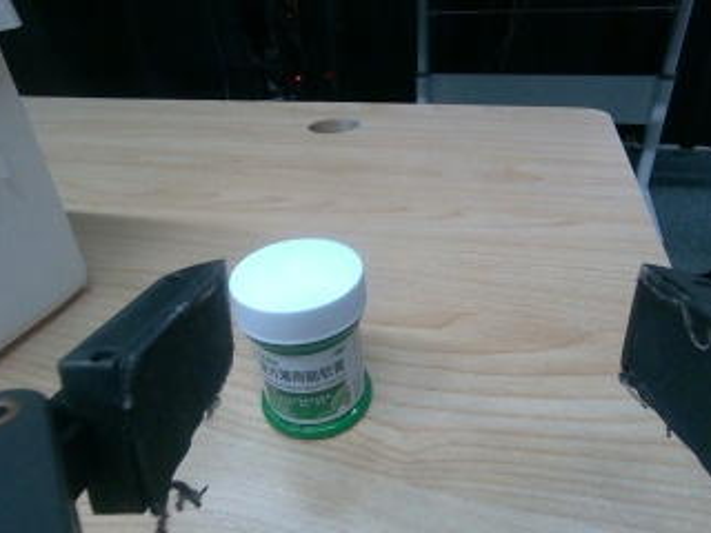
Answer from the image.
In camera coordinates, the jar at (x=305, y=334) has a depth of 5.4 in.
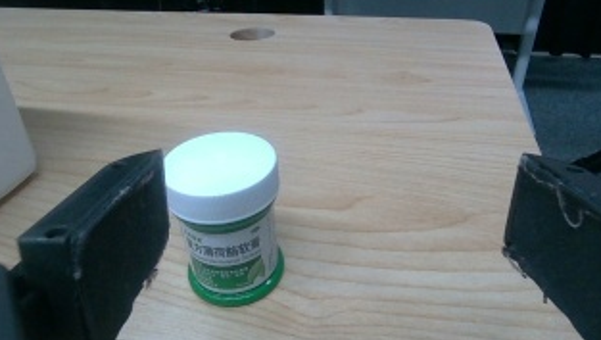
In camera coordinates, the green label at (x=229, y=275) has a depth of 6.1 in.
